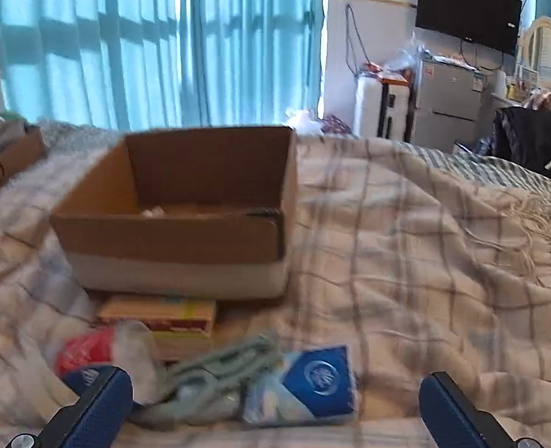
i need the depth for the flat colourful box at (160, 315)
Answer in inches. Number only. 10.6
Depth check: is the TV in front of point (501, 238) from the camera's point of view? no
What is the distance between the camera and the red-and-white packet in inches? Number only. 7.5
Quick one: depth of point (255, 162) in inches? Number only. 16.7
